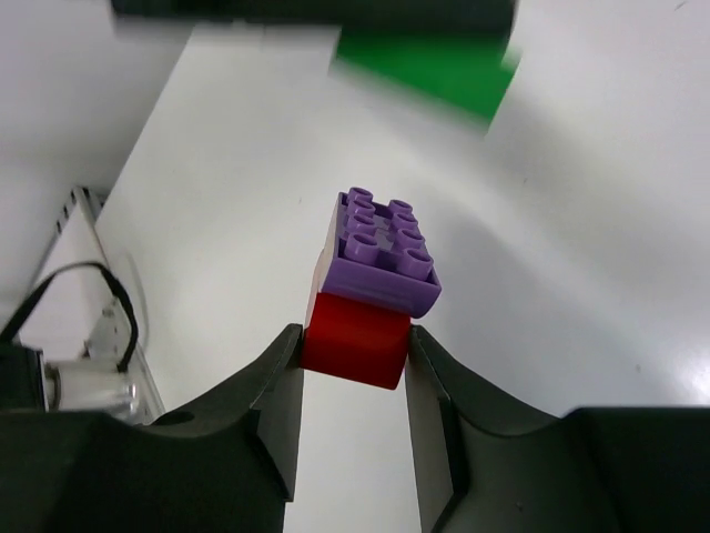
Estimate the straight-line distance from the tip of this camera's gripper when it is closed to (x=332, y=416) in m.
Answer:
0.211

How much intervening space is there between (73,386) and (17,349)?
0.066 meters

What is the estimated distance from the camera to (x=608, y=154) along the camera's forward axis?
9.66 inches

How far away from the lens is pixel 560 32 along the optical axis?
10.52 inches

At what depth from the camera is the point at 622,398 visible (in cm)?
22.9

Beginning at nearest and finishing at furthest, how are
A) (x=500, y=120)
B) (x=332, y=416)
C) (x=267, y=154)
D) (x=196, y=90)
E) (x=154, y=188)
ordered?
1. (x=500, y=120)
2. (x=332, y=416)
3. (x=267, y=154)
4. (x=196, y=90)
5. (x=154, y=188)

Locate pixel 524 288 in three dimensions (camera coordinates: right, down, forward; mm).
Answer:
(98, 10, 264)

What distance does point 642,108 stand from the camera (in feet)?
0.780

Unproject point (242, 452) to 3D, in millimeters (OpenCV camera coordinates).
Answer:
(-18, 27, 64)

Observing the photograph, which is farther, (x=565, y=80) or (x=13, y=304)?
(x=13, y=304)

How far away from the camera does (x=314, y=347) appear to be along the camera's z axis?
0.128 m

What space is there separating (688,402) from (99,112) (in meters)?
0.726

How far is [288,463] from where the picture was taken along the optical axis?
108mm

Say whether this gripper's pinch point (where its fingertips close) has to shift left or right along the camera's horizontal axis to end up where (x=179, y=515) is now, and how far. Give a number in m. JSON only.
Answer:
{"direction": "left", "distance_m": 0.019}

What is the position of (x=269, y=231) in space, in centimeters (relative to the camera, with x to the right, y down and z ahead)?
(-8.7, -3.7, 40.2)

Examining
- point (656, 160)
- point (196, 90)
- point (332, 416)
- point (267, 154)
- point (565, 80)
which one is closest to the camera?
point (656, 160)

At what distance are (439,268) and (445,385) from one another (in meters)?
0.211

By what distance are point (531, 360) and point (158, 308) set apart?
412mm

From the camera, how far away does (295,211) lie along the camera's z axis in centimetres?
38.5

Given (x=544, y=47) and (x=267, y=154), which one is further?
(x=267, y=154)

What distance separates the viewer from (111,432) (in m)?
0.037

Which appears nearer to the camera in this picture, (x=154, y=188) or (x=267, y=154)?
(x=267, y=154)

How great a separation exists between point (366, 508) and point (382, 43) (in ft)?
1.001

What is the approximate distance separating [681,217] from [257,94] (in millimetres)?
372

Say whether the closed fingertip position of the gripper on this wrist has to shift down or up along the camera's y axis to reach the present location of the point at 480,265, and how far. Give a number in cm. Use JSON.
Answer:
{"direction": "up", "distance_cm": 2.5}

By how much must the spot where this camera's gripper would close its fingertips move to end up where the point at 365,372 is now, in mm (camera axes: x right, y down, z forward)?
(3, 9, -16)

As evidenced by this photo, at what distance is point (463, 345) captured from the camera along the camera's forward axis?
283 millimetres
